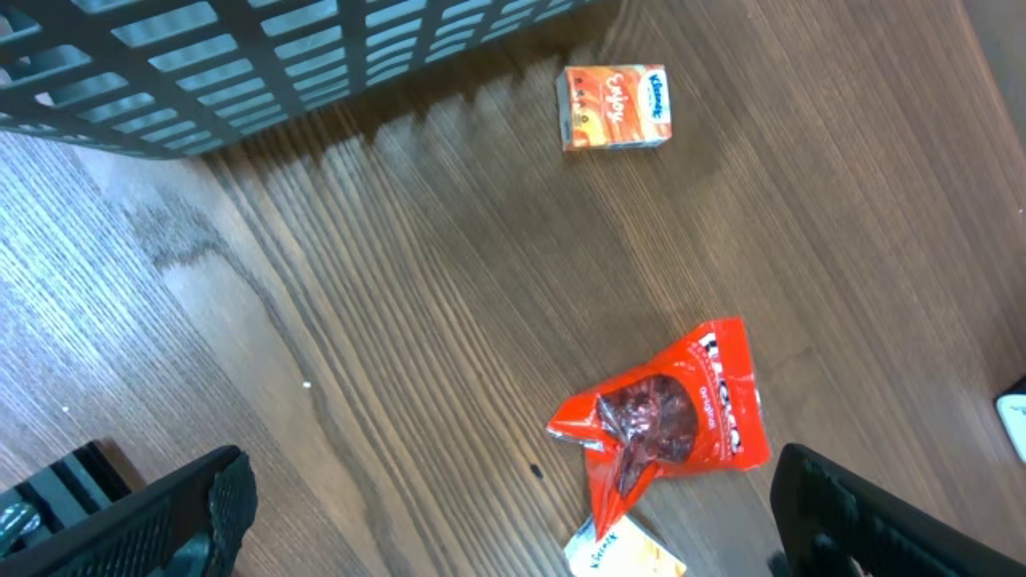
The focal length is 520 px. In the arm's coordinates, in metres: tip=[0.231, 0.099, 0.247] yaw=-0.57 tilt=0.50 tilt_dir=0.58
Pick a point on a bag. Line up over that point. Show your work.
Bag: pixel (667, 422)
Where the gripper would land: (426, 339)
Error right in the image ≈ 0.154 m
Error up in the image ≈ -0.052 m
Image right, in the arm's axes = (cos(yaw), sin(yaw)) = (cos(-0.57), sin(-0.57)) = (0.842, -0.540)
Image up, in the arm's axes = (-sin(yaw), cos(yaw)) = (0.540, 0.842)
Move = error right × image right + error up × image up = 0.154 × (0.842, -0.540) + (-0.052) × (0.540, 0.842) = (0.102, -0.127) m
Goal = tip + move = (0.231, 0.099) + (0.102, -0.127) = (0.333, -0.028) m
Length of the move = √(0.102² + (-0.127)²) = 0.163 m
Lined up already (within 0.02 m)? 0.163 ≥ 0.02, so no
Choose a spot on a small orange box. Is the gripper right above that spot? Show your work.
Small orange box: pixel (614, 96)
Where the gripper would land: (426, 339)
Error right in the image ≈ 0.120 m
Error up in the image ≈ 0.163 m
Image right, in the arm's axes = (cos(yaw), sin(yaw)) = (cos(-0.57), sin(-0.57)) = (0.842, -0.540)
Image up, in the arm's axes = (-sin(yaw), cos(yaw)) = (0.540, 0.842)
Move = error right × image right + error up × image up = 0.120 × (0.842, -0.540) + 0.163 × (0.540, 0.842) = (0.189, 0.072) m
Goal = tip + move = (0.231, 0.099) + (0.189, 0.072) = (0.420, 0.171) m
Length of the move = √(0.189² + 0.072²) = 0.202 m
Lined up (within 0.02 m)? 0.202 ≥ 0.02, so no
